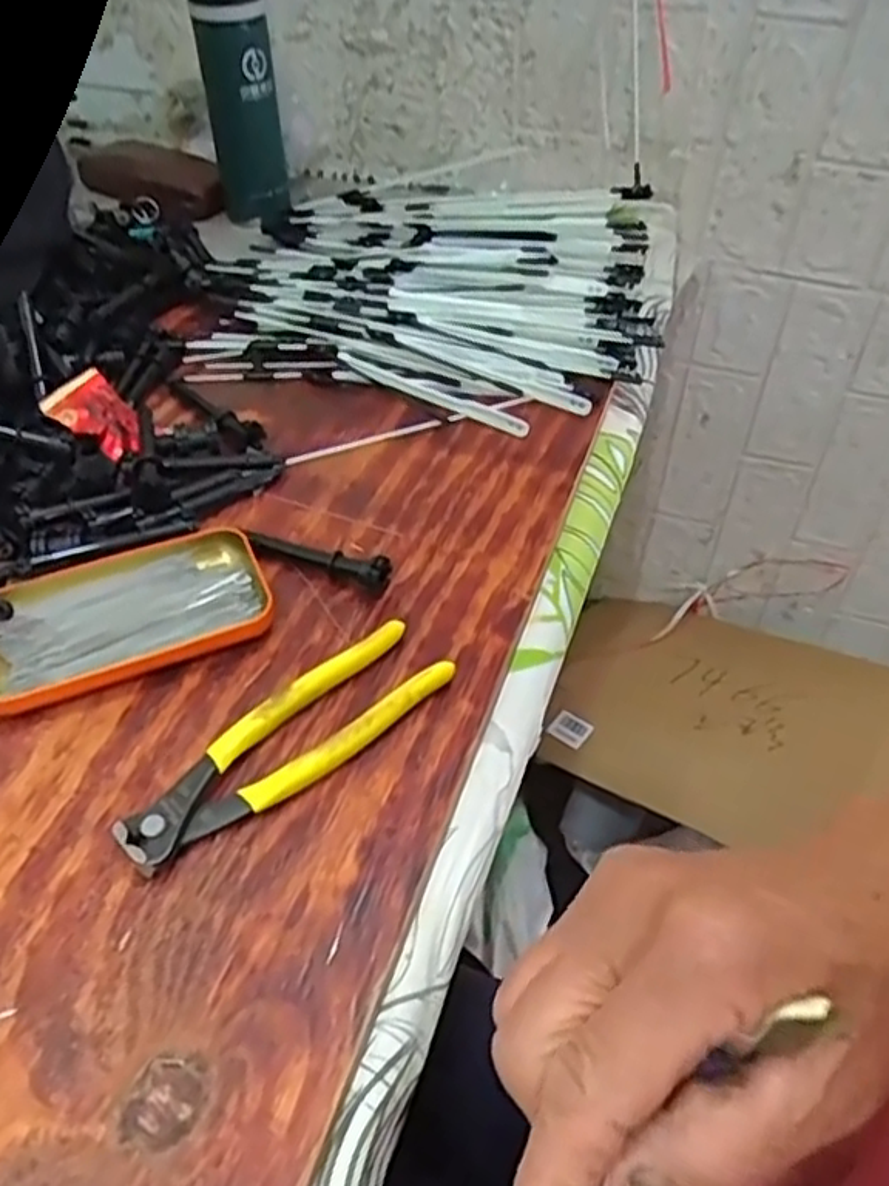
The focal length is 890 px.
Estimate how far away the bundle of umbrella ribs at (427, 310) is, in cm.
67.0
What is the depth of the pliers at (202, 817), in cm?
40.7
